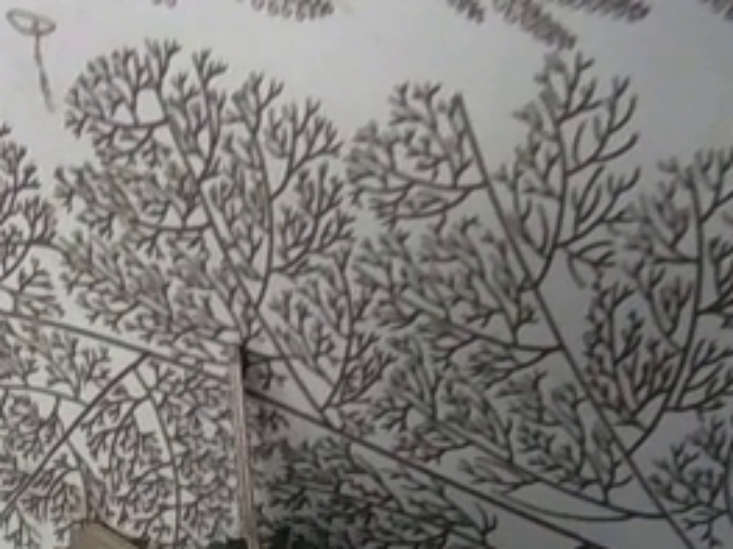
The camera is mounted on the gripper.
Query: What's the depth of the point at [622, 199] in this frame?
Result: about 11.6 cm
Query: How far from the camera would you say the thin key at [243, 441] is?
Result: about 14.2 cm
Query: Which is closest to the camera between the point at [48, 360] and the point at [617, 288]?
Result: the point at [617, 288]
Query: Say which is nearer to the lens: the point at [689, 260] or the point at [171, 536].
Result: the point at [689, 260]
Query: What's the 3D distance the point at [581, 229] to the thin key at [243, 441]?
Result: about 5.2 cm
